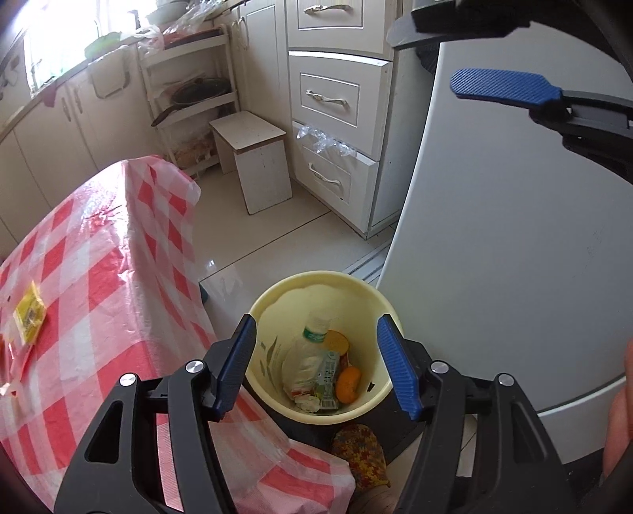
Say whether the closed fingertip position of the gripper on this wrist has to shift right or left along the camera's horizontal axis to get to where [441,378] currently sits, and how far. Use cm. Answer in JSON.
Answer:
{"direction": "right", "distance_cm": 4.2}

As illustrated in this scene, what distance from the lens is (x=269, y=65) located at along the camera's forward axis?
574mm

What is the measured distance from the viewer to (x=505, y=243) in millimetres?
198

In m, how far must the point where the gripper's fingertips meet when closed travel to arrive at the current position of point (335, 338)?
0.340

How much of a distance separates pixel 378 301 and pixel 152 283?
28.6 centimetres

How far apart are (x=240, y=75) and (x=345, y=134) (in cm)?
62.3

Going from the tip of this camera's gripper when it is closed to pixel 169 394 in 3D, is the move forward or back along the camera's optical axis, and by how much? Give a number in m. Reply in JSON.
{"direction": "back", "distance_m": 0.075}

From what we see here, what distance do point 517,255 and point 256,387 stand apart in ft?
1.083

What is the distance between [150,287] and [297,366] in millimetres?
363

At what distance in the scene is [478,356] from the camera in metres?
0.302

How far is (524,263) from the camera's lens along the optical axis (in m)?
0.185

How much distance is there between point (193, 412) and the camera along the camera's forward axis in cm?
5.1

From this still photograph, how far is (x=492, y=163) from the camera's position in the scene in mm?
170

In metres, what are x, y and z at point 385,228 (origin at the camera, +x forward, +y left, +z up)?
(0.767, -0.227, 0.092)

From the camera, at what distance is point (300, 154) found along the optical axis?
0.705m

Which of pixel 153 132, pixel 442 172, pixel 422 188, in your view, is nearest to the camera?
pixel 442 172

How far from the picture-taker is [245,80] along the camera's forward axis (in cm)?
74.0

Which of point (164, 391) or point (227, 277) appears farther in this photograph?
point (227, 277)

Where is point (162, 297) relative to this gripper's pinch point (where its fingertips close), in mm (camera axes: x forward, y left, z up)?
(72, 149, -4)

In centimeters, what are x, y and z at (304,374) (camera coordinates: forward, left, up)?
(45.2, 2.2, -23.7)

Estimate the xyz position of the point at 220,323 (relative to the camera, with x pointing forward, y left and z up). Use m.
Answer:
(0.587, 0.246, -0.172)

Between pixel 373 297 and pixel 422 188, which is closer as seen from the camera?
pixel 422 188

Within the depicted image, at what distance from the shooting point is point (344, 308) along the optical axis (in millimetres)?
395

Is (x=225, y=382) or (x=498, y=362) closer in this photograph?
(x=225, y=382)

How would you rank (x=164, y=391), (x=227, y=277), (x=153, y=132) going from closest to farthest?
(x=164, y=391), (x=227, y=277), (x=153, y=132)

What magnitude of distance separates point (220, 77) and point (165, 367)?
1.240 metres

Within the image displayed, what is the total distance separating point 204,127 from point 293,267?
2.516 ft
